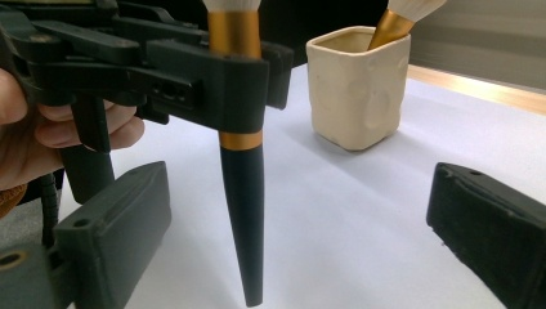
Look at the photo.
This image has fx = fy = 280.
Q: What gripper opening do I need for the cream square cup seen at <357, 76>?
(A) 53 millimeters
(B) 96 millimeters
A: B
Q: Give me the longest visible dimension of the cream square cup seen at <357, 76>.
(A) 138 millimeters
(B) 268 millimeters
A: A
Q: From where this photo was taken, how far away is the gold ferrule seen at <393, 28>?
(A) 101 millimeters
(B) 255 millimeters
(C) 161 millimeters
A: B
